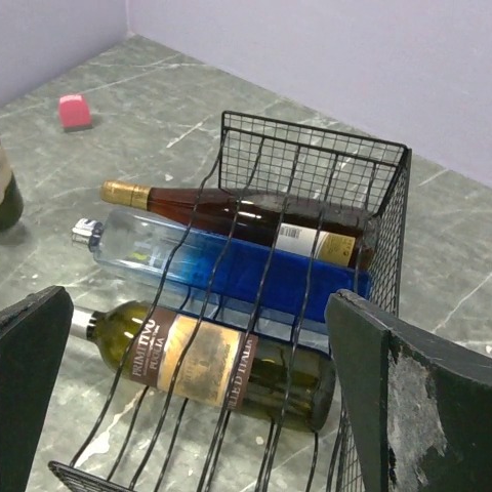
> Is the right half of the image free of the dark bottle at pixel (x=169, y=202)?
Yes
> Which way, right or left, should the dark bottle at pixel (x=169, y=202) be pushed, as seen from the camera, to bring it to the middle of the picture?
Right
